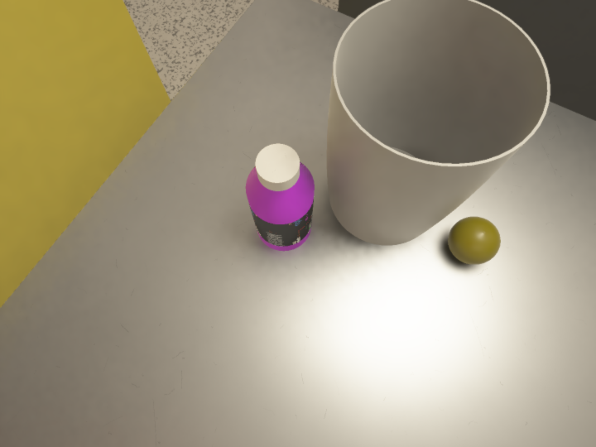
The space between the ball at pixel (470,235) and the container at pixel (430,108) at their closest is 1.3 cm.
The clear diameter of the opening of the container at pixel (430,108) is 12.3 cm.
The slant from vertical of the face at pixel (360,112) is 4°.
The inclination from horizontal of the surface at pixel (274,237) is 90°.
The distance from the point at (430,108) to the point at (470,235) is 11.4 cm.
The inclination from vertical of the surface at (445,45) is 1°.
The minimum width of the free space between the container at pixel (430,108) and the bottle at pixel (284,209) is 1.5 cm.
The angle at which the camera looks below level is 70°.
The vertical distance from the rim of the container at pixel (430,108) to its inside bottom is 16.9 cm.
